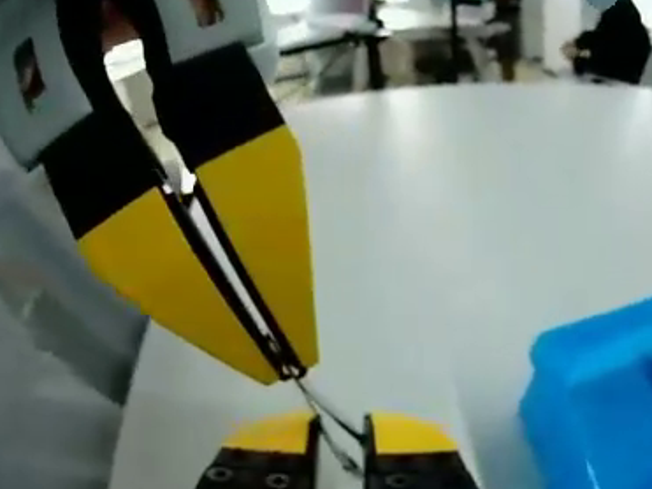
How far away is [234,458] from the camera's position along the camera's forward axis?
77 millimetres

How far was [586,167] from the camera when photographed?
0.346m

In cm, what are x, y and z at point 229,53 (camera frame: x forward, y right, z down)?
(6.7, -2.0, -3.9)

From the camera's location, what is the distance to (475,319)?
0.724ft

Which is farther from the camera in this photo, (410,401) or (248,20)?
(410,401)

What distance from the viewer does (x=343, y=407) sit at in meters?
0.188

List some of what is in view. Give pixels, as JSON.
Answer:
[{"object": "thin metal tweezers", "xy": [310, 393]}]

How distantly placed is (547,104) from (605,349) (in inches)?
20.93

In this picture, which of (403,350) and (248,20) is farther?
(403,350)

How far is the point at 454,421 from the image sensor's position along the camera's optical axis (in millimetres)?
170

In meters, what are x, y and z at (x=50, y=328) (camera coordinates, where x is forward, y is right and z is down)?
(0.187, -0.178, 0.055)

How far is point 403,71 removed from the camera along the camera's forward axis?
8.109 ft

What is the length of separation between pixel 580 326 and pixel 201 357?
220 millimetres

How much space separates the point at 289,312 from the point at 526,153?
41.7 cm

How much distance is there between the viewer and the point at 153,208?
0.064 metres

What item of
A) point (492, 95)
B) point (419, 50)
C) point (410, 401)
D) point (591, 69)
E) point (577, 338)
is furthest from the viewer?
point (419, 50)

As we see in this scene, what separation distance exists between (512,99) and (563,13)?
136.43 inches

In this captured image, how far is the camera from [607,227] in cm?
26.3
